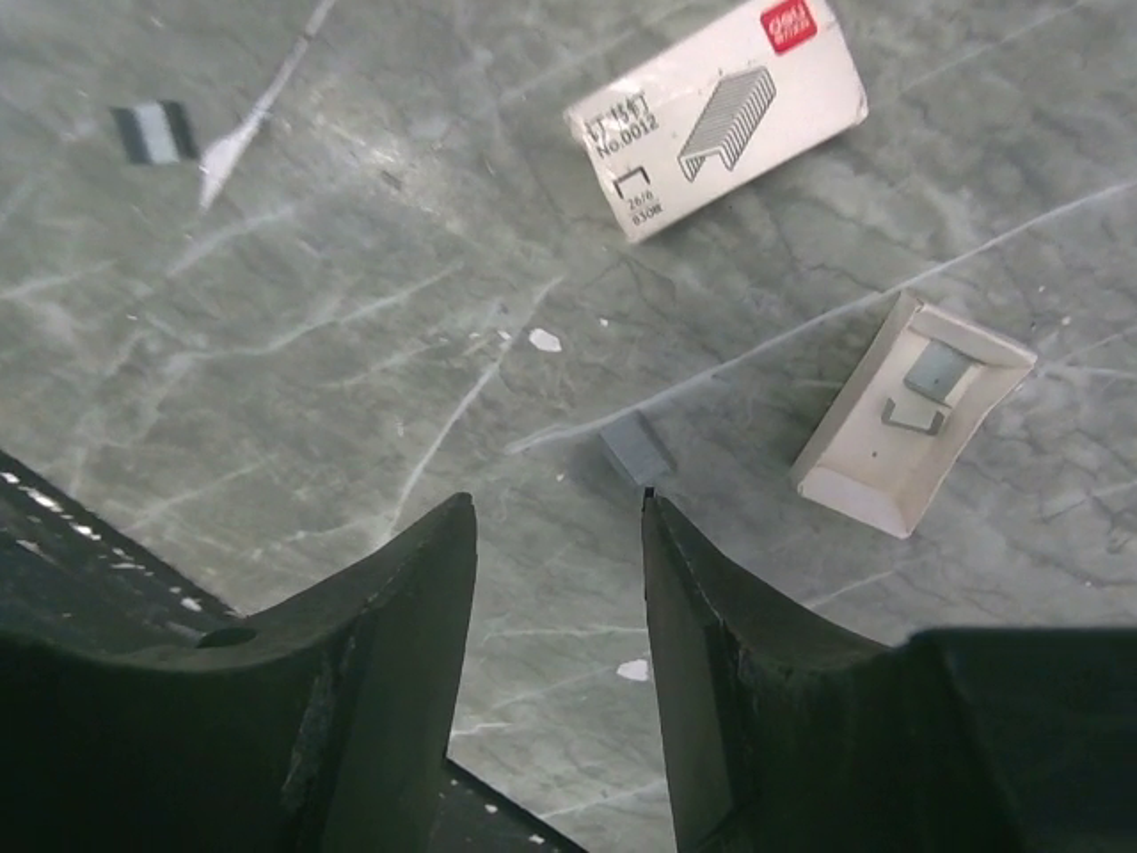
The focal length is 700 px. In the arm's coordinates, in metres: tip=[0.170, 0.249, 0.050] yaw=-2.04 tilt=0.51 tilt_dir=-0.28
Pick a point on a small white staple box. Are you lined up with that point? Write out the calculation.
Small white staple box: pixel (759, 87)
Where the gripper would land: (578, 439)
Error right in the picture: about 0.039 m
Error up in the picture: about 0.083 m
Picture right, in the arm's axes = (cos(yaw), sin(yaw)) = (cos(-2.04), sin(-2.04)) = (-0.452, -0.892)
Picture up, in the arm's axes = (-sin(yaw), cos(yaw)) = (0.892, -0.452)
Move = error right * picture right + error up * picture up = 0.039 * (-0.452, -0.892) + 0.083 * (0.892, -0.452) = (0.056, -0.072) m
Goal = tip + move = (0.170, 0.249) + (0.056, -0.072) = (0.226, 0.177) m
Length of the move = sqrt(0.056^2 + (-0.072)^2) = 0.091 m
Lined up (within 0.02 m)? 0.091 >= 0.02, so no
